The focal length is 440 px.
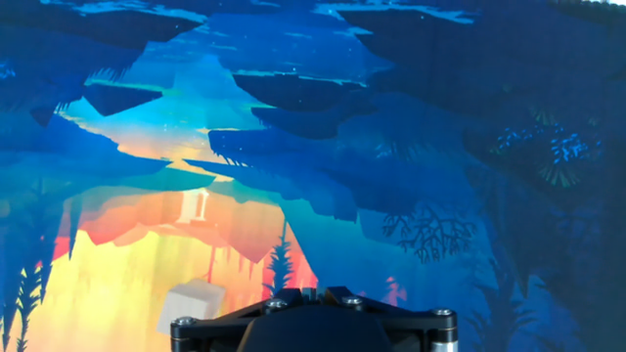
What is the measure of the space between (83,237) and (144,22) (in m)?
0.193

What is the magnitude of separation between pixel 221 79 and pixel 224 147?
59mm

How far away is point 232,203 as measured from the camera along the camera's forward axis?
1.254 ft

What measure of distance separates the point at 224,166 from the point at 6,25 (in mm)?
228

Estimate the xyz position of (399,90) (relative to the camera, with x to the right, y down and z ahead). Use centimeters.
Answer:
(7.3, -8.0, 38.8)

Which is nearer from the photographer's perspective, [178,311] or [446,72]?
[178,311]

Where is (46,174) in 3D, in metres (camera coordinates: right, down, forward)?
(-0.232, -0.006, 0.380)

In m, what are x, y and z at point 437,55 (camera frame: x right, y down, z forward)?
(0.106, -0.112, 0.390)

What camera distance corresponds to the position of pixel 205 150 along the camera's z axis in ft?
1.258

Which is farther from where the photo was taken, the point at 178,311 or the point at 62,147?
the point at 62,147

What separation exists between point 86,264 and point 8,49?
20.0cm

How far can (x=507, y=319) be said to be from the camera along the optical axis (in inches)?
15.01

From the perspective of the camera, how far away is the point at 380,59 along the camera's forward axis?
0.389 meters

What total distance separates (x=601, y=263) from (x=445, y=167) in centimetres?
15.8

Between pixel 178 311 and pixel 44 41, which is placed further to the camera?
pixel 44 41

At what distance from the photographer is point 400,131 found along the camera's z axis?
387 millimetres

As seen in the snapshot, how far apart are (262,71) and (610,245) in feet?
1.113

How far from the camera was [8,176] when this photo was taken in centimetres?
38.0

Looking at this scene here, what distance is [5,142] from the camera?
1.250ft

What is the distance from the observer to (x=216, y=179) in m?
0.383

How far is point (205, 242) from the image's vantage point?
0.381m
